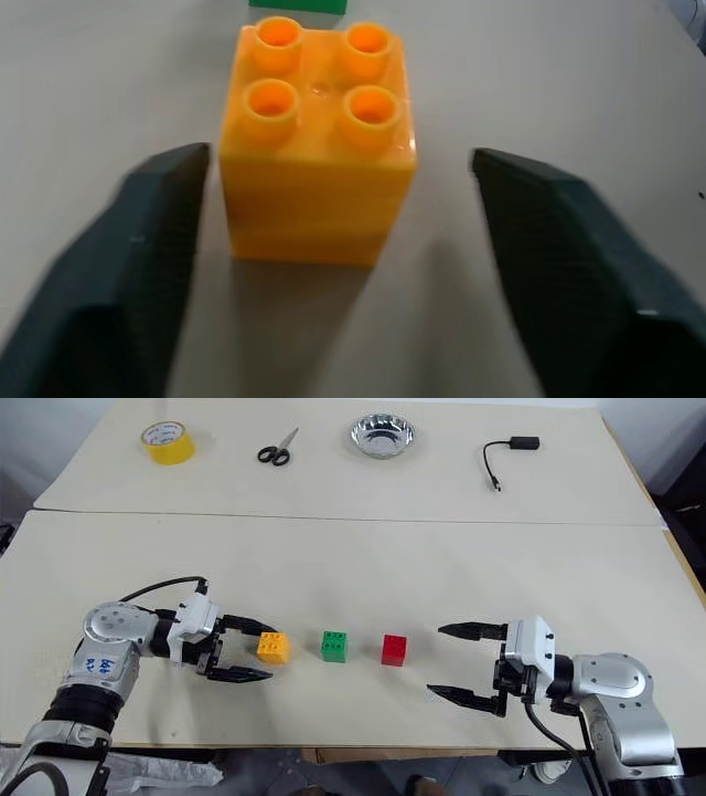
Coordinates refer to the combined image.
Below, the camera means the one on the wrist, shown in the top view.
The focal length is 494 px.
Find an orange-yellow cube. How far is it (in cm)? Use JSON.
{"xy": [317, 143], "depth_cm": 7.9}
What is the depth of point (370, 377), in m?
0.087
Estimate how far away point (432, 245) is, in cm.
10.3
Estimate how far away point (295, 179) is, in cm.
8.1
